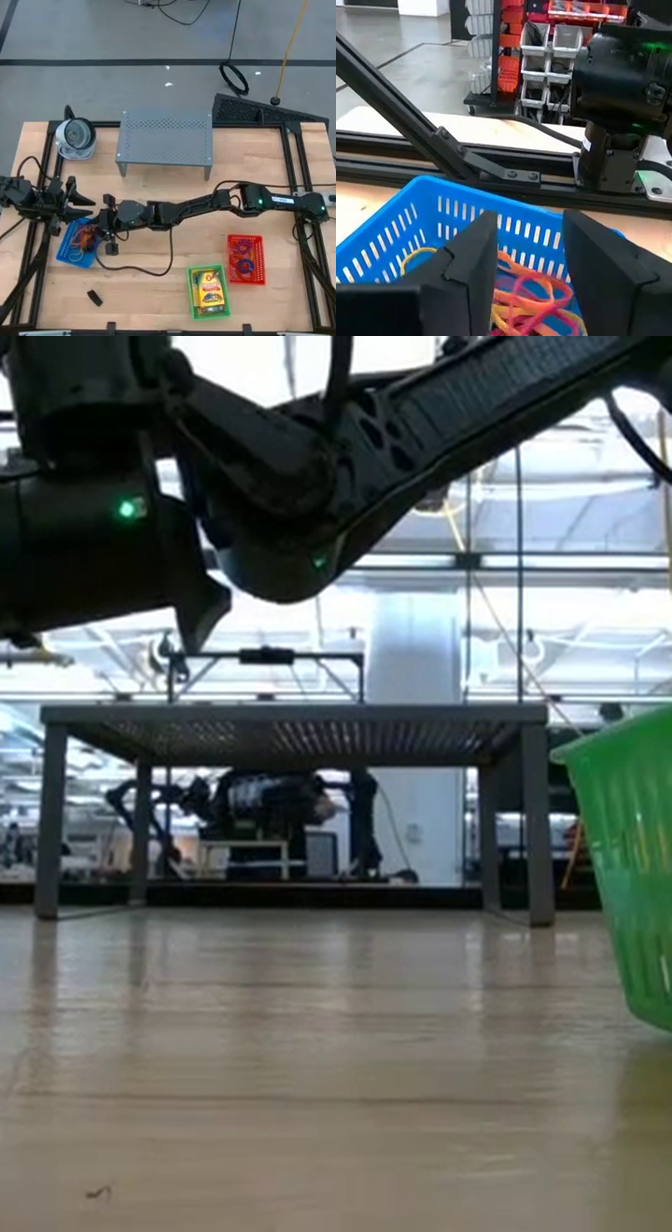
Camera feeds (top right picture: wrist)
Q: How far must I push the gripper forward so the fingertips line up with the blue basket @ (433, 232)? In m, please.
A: 0.107 m.
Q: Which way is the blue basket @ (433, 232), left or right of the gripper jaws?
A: Left.
